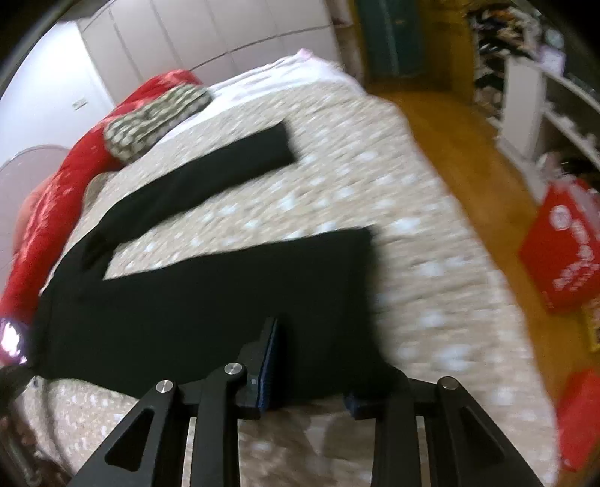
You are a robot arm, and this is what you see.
- Need the closer of the surface at [244, 83] and the surface at [132, 400] to the camera.
- Looks like the surface at [132, 400].
- What's the depth of the surface at [292, 74] in this frame, in millimeters?
- 592 mm from the camera.
- what is distance of the pants at [210, 292] to the camera
Give it in millimeters.
- Close to 159 mm.
- How far back from the lens is the surface at [272, 129], in millimeters?
- That's 262 mm.
- Is the surface at [267, 450] less than 44 mm from the camera? Reply YES or NO.
- NO
